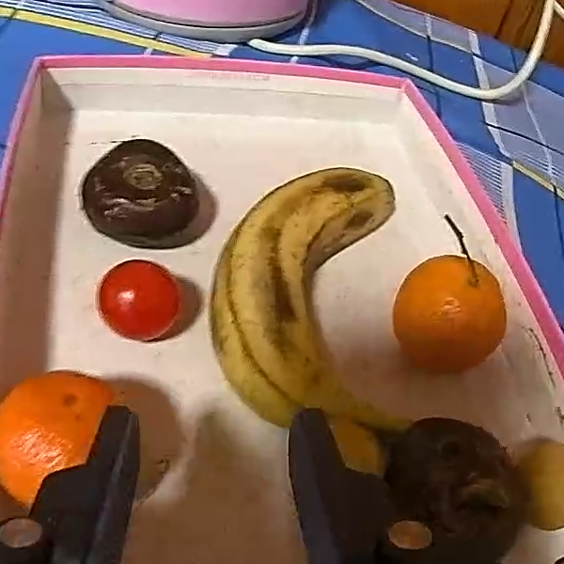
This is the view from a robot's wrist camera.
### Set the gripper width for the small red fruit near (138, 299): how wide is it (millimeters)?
Something like 28 millimeters.

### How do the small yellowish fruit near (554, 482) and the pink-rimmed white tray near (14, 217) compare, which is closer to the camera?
The small yellowish fruit is closest.

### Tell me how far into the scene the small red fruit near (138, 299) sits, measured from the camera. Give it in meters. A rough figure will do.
Roughly 0.17 meters from the viewpoint.

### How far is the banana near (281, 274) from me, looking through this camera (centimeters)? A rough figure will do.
It's 18 centimeters away.

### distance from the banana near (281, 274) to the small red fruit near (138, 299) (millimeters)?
About 45 millimeters.

